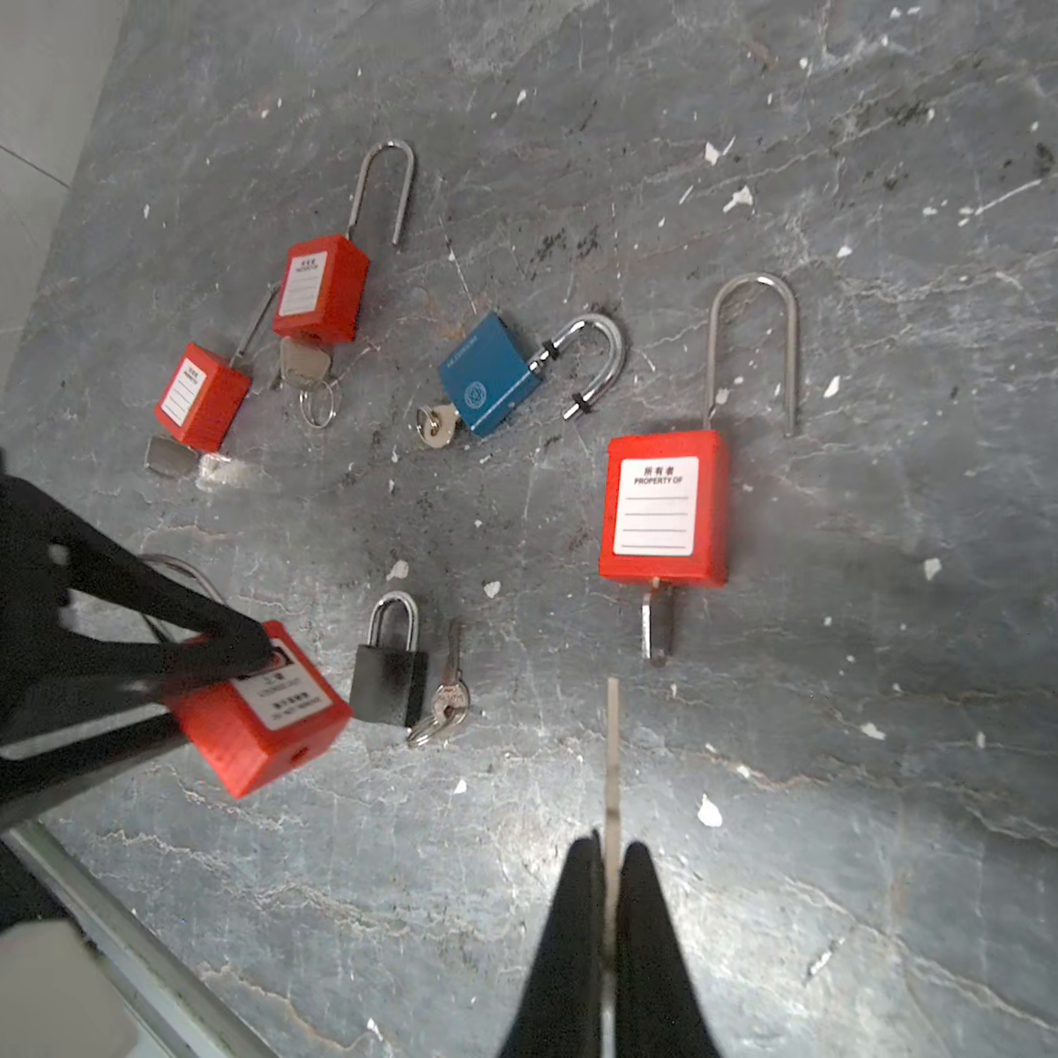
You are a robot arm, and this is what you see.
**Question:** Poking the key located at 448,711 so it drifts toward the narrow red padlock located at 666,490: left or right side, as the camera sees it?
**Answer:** left

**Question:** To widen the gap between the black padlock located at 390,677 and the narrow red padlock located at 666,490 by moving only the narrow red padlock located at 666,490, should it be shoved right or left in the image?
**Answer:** right

